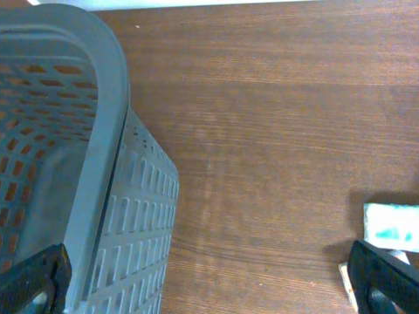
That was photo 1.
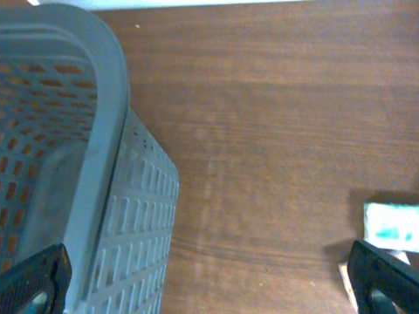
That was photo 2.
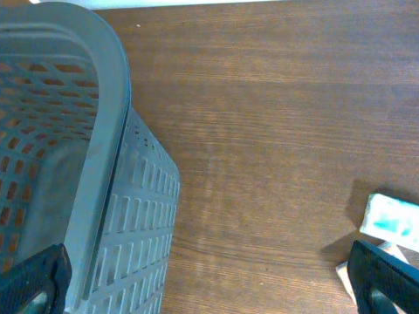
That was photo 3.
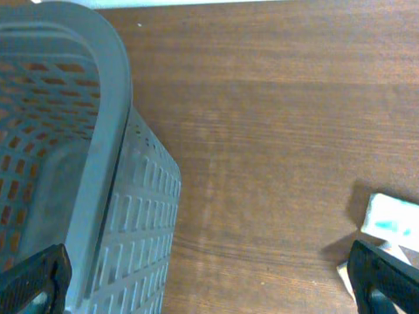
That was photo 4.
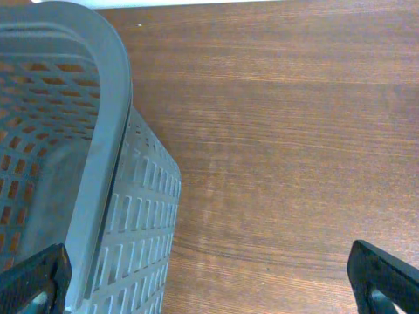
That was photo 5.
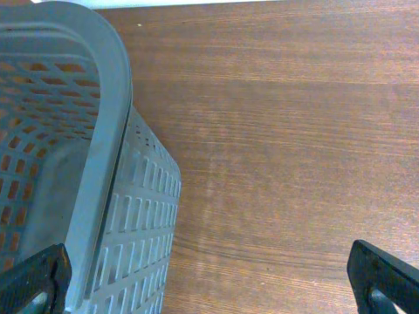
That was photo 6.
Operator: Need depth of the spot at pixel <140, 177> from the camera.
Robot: 23.7 cm
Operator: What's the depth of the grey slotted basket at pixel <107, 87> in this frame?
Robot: 15.9 cm
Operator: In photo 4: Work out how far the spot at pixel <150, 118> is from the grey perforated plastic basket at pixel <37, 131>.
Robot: 16.5 cm
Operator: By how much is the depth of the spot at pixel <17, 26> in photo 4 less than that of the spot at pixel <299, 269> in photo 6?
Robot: 18.8 cm
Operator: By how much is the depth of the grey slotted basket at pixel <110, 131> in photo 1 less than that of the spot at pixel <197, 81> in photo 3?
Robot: 31.7 cm
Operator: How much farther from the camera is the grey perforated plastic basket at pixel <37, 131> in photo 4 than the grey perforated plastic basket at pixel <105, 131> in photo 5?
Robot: 24.9 cm
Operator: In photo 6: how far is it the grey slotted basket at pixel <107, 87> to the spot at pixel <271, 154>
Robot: 29.8 cm
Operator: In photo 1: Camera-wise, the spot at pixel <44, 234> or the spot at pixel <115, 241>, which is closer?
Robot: the spot at pixel <115, 241>
